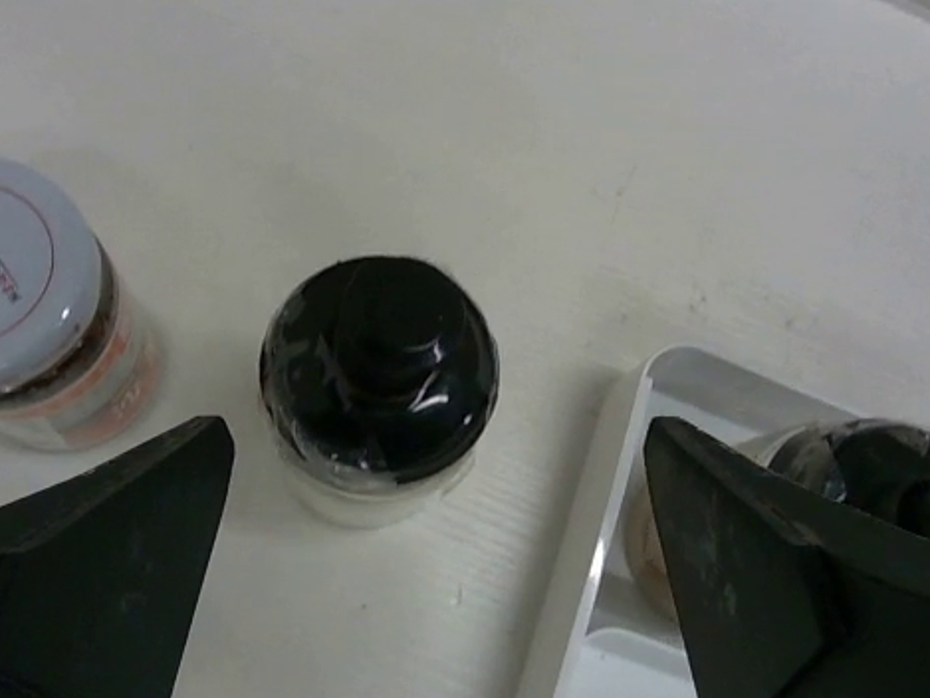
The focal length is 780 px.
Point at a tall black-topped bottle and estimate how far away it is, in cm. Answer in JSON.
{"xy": [379, 369], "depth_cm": 15.9}
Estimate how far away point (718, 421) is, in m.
0.312
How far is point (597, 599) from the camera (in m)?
0.279
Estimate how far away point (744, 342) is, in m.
0.327
